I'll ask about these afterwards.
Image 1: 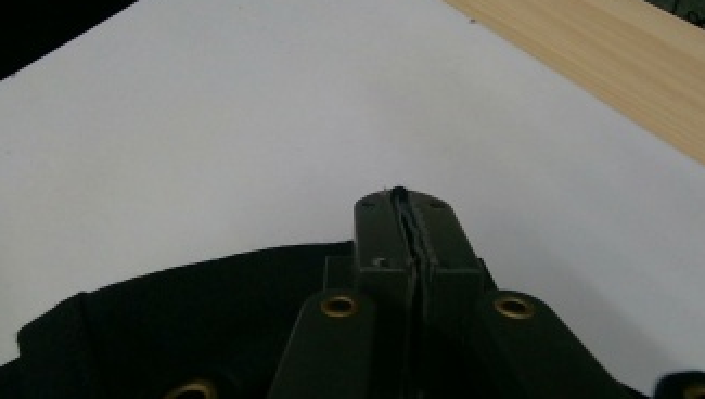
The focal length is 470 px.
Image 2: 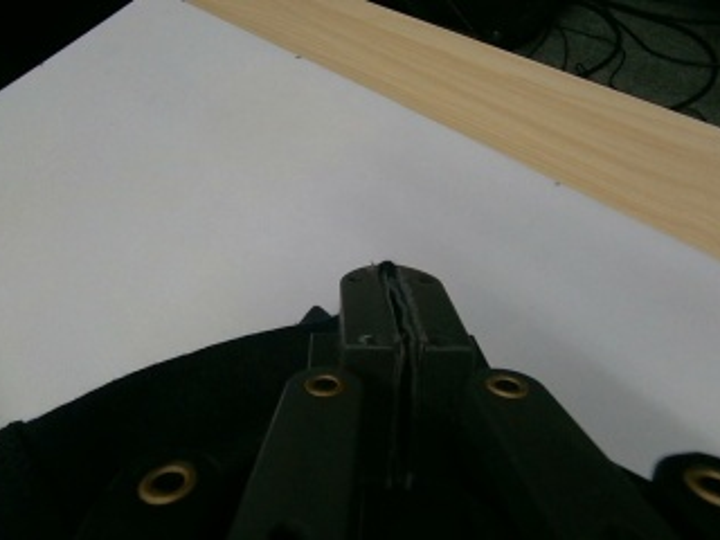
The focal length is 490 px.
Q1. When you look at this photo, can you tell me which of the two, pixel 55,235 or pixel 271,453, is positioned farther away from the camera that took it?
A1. pixel 55,235

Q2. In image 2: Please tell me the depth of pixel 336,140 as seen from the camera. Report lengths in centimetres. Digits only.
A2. 28.8

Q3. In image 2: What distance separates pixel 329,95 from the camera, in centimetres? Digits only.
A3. 31.0

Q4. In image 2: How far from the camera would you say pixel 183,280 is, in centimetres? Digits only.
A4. 25.3

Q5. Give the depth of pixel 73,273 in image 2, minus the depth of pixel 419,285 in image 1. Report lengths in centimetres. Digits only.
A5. 18.4

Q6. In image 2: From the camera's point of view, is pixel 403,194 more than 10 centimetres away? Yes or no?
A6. Yes.

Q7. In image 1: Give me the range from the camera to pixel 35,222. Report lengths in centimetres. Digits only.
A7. 26.2

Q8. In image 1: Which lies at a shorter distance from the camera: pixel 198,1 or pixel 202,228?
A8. pixel 202,228

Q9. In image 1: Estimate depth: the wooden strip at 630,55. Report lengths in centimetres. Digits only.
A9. 27.1

